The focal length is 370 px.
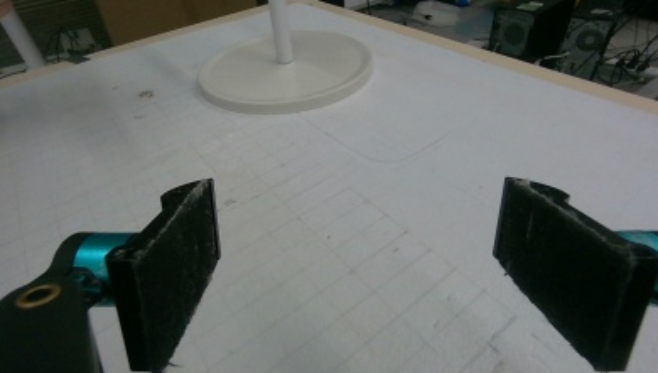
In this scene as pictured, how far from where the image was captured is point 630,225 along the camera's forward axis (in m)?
0.231

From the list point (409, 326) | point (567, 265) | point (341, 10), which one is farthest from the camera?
point (341, 10)

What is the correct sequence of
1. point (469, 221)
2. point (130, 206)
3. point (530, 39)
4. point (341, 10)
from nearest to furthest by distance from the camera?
1. point (469, 221)
2. point (130, 206)
3. point (341, 10)
4. point (530, 39)

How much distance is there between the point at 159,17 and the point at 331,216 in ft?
6.200

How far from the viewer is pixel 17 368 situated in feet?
0.139

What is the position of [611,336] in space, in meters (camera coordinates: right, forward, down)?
(0.050, 0.066, 0.026)

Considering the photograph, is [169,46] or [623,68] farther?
[623,68]

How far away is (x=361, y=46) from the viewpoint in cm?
45.3

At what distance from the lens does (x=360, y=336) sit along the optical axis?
0.618 ft

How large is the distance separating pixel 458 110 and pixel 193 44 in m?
0.400

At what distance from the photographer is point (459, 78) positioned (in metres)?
0.397

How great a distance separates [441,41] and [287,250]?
1.263ft

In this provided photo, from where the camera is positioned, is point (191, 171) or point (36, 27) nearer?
point (191, 171)

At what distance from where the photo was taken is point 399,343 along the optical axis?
185 millimetres

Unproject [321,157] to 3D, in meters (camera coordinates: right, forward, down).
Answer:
(-0.006, 0.305, -0.024)

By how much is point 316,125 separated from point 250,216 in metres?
0.124

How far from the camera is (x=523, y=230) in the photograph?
8.9 centimetres

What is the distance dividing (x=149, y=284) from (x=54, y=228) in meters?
0.263

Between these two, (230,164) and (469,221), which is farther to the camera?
(230,164)

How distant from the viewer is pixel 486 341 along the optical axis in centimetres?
18.2

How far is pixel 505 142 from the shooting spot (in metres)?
0.304

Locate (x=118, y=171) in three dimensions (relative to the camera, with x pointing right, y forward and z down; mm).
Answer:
(-182, 311, -13)

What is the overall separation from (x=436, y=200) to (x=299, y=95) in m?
0.183
